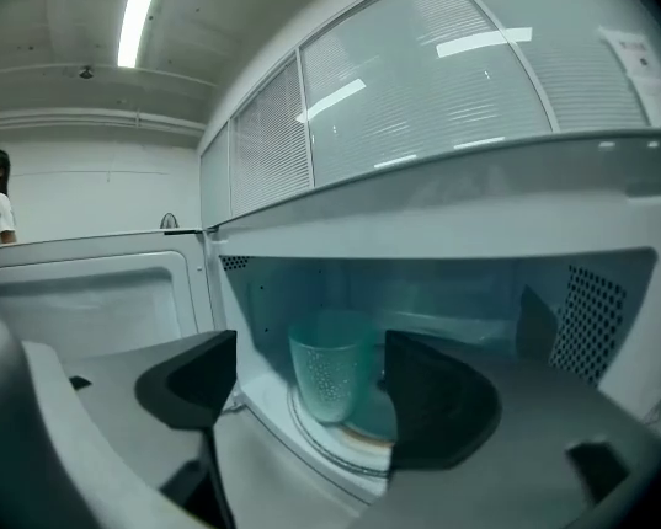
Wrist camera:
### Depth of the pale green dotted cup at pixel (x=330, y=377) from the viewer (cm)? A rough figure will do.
Roughly 14 centimetres

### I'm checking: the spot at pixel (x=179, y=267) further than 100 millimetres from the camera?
Yes

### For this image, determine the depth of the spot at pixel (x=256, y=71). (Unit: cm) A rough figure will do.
Roughly 108 centimetres

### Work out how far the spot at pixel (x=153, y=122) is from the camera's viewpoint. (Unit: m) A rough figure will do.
Roughly 1.34 metres

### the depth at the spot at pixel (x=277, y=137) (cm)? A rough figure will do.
Roughly 107 centimetres

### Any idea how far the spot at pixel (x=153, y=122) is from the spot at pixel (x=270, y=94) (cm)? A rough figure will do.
Roughly 193 centimetres

